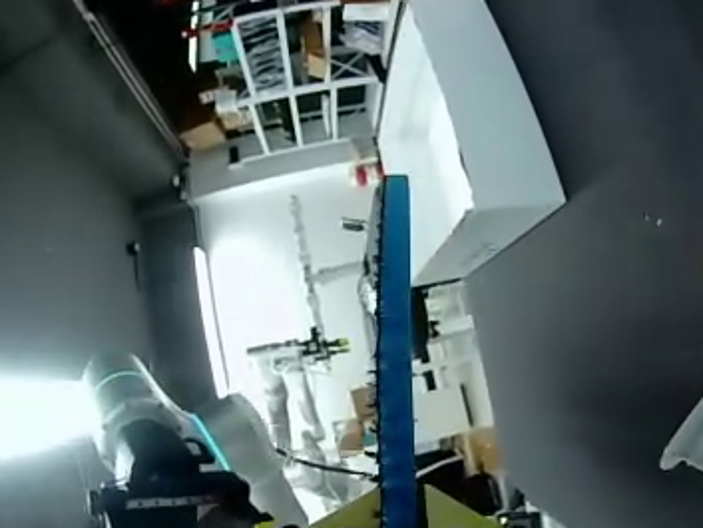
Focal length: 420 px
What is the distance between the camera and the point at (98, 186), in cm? The distance from the camera to the point at (98, 186) is 393.7 cm.
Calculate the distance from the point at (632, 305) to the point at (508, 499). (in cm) Between the point at (632, 305) and the point at (508, 499), the distance is 219.9 cm.
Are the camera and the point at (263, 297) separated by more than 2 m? yes
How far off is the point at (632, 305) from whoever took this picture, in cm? Relative to the camera, the point at (632, 305) sits at a depth of 29.5 cm.
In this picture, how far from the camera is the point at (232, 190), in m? The point at (232, 190) appears at a camera distance of 4.936 m.
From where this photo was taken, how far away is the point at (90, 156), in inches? The camera sees the point at (90, 156) at a depth of 146.2 in.
